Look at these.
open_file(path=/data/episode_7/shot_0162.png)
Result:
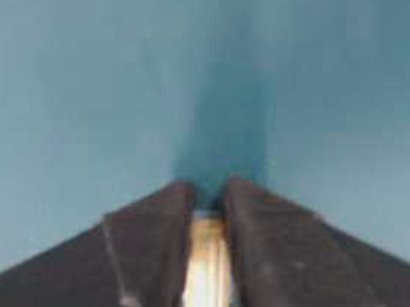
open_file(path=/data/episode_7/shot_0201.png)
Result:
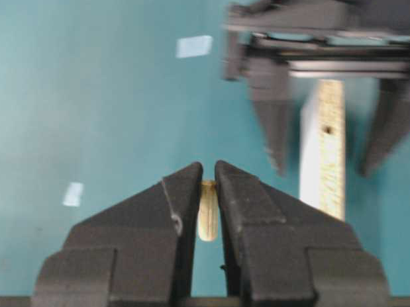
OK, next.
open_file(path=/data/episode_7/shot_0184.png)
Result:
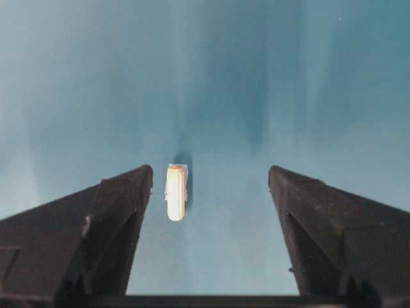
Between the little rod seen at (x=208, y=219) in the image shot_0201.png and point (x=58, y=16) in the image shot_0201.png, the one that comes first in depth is the little rod seen at (x=208, y=219) in the image shot_0201.png.
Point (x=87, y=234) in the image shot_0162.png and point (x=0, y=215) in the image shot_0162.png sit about 4.2 cm from each other.
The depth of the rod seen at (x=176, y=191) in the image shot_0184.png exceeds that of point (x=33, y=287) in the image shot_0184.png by 9.4 cm.
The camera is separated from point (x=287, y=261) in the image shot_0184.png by 18.8 cm.
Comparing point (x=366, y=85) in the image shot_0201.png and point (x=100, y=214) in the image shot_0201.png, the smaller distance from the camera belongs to point (x=100, y=214) in the image shot_0201.png.
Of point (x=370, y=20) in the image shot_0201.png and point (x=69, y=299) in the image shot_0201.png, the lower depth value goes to point (x=69, y=299) in the image shot_0201.png.
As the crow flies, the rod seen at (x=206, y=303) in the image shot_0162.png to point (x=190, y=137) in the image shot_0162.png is 2.7 cm.
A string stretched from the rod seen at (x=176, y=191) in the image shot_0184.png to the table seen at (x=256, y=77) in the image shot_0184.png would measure 5.7 cm.
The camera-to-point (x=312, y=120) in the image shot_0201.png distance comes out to 29.0 cm.
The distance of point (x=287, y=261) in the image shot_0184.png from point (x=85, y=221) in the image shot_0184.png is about 11.7 cm.
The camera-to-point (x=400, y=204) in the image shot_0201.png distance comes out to 30.0 cm.
